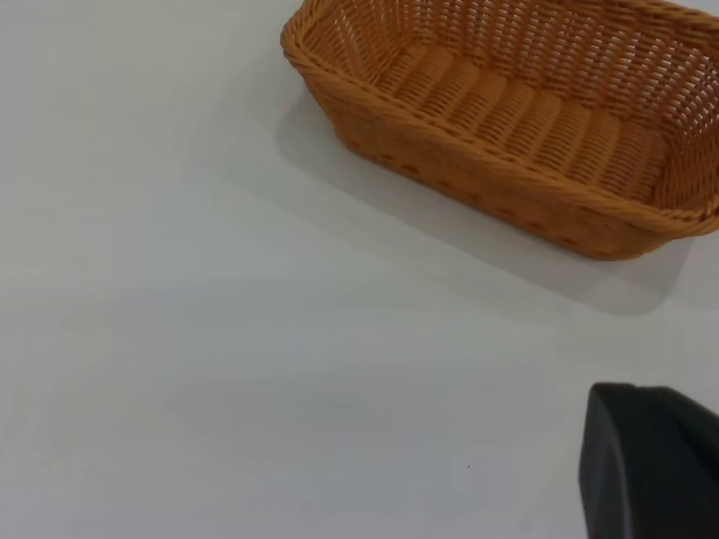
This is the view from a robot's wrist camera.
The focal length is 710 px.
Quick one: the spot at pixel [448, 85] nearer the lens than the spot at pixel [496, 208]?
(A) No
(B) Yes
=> A
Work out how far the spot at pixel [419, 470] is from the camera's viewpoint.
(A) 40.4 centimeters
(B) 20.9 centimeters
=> A
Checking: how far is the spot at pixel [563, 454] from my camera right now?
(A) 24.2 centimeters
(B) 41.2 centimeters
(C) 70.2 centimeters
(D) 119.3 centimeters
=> B
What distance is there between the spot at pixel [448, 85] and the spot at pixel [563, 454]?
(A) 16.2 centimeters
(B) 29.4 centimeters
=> B
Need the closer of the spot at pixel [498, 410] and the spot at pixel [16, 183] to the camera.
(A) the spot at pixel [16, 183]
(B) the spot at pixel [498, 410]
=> B
